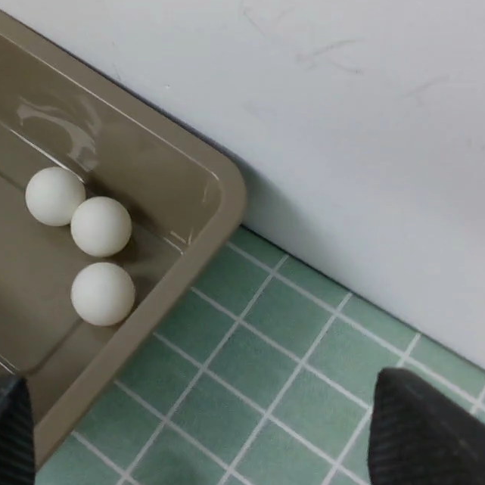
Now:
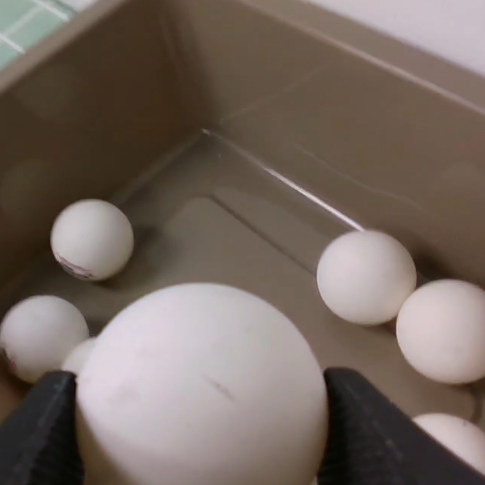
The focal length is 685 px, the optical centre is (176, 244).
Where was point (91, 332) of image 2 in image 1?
out of view
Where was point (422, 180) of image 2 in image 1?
[83, 134]
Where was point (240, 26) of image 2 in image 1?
out of view
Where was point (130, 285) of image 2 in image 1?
out of view
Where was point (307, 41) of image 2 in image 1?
[1, 44]
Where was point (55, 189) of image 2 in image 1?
out of view
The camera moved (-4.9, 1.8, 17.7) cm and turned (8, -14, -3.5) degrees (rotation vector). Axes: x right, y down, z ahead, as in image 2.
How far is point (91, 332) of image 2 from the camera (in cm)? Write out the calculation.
Same point in image 1: out of view, so can't triangulate
Depth by eye ≈ 33.8 cm
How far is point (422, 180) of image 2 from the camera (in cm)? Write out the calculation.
Same point in image 1: (83, 134)
Lens distortion: small
Without the rotation = (83, 134) rotated by (-8, 14, 3.5) degrees = (255, 231)
Shift in x = 255 - 422 = -167 px
Pixels from centre = 255 - 176 = 79 px
Depth = (focal length * move right - pixels from centre * move ahead) / shift = (685 * (-4.9) - 79 * 17.7) / (-167) = (-3356.5 - 1398.3) / (-167) = -4754.8 / (-167) = 28.5 cm
